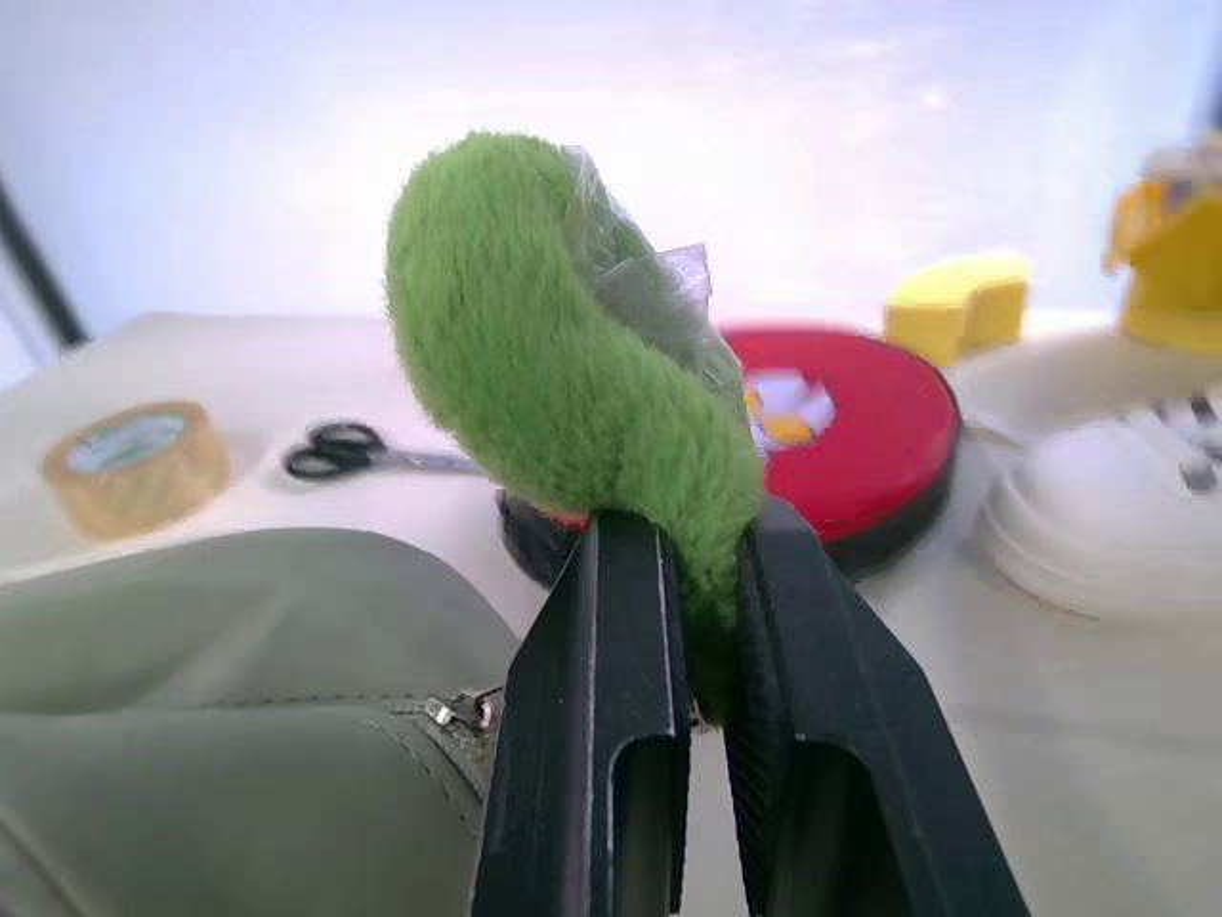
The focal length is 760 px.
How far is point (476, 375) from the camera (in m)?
0.080
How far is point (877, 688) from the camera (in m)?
0.063
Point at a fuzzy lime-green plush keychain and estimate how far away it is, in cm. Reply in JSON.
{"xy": [554, 362], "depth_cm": 7.9}
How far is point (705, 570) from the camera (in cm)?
7.6
